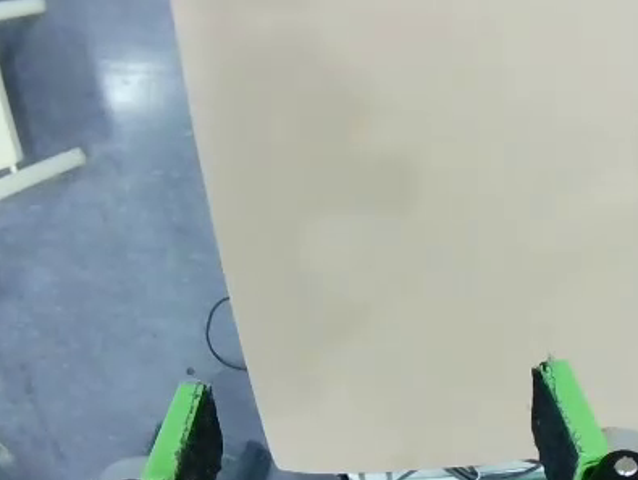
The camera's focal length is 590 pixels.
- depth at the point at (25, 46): 1257 mm
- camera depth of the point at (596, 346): 357 mm
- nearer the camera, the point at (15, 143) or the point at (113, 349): the point at (15, 143)
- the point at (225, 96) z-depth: 331 mm
